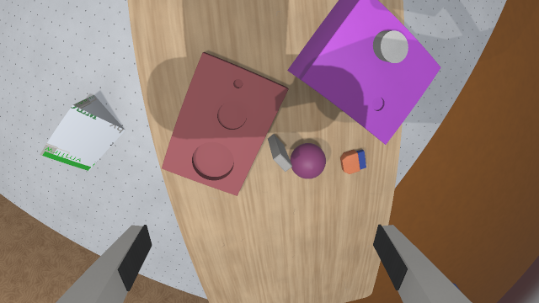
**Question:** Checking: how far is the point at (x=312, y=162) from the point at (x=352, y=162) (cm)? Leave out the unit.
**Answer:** 6.5

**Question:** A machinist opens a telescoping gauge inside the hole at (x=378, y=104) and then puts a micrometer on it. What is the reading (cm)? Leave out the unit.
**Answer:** 1.3

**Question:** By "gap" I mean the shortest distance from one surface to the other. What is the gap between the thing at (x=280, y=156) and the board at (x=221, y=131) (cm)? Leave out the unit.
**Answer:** 0.6

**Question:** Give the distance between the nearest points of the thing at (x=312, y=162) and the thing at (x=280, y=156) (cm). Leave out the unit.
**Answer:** 0.8

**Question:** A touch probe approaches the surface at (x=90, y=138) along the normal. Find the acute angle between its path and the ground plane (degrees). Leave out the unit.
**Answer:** 50

